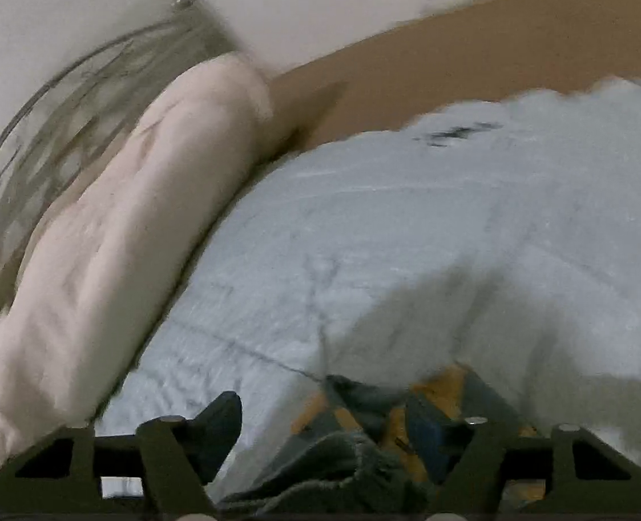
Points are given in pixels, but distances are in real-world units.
d(point <13, 43>, point <437, 39>) = 147 cm
d(point <101, 393>, point <393, 75>) = 84 cm
d(point <527, 182>, point <388, 336>) = 17 cm
distance camera to point <527, 182> = 31 cm
point <437, 39> distance from viewpoint = 89 cm
point <388, 336> depth value = 31 cm
